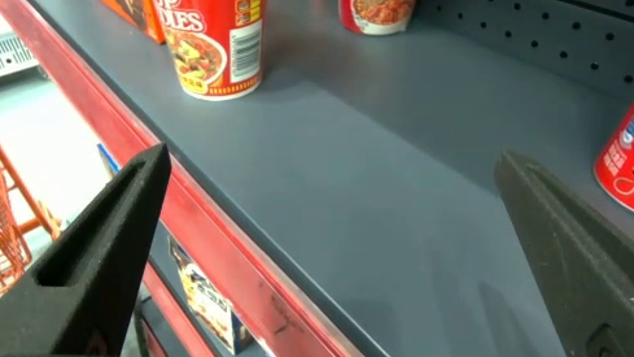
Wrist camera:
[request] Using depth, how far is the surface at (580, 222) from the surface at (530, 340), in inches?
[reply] Estimated: 5.0 inches.
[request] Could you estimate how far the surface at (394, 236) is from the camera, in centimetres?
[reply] Roughly 22.6 centimetres from the viewpoint.
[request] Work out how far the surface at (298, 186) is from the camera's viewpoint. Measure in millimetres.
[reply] 246 millimetres.
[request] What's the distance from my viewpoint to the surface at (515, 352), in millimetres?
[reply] The surface at (515, 352) sits about 191 millimetres away.
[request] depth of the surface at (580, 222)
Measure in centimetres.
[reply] 9.4 centimetres or so.
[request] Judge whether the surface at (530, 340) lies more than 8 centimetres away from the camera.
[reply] yep
